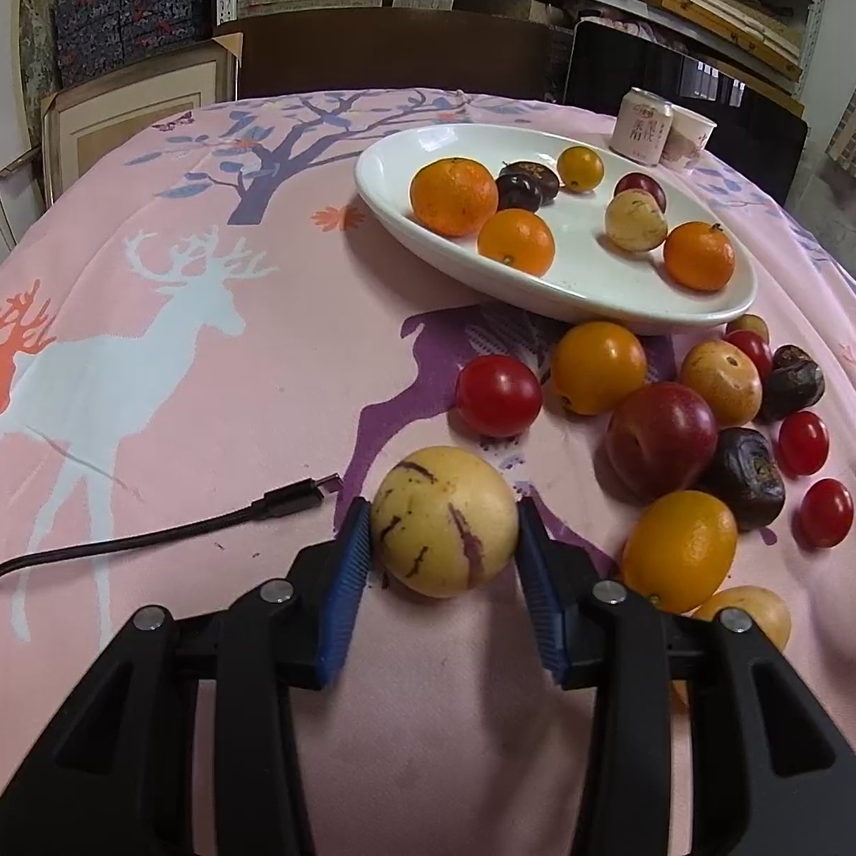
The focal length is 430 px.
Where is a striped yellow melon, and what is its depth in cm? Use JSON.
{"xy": [444, 521], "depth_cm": 10.0}
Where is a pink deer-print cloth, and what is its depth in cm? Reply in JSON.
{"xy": [180, 391], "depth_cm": 15.2}
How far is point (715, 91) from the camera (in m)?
1.662
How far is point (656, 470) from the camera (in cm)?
12.9
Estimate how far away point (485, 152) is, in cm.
30.4
